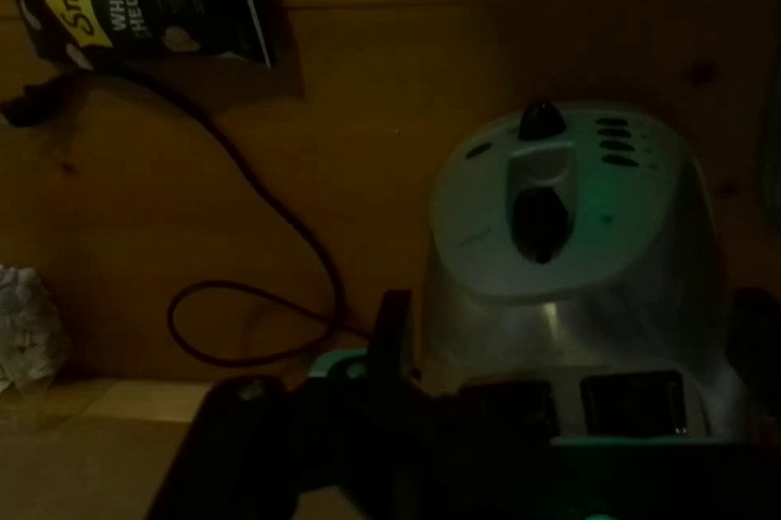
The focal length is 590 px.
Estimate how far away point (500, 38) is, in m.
0.344
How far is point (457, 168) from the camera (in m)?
0.311
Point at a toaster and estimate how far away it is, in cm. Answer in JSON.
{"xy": [476, 240], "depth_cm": 24.5}
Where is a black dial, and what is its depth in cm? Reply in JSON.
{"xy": [541, 123], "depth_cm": 29.2}
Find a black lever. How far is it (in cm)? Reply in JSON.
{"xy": [541, 224], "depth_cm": 22.1}
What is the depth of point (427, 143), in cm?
38.1
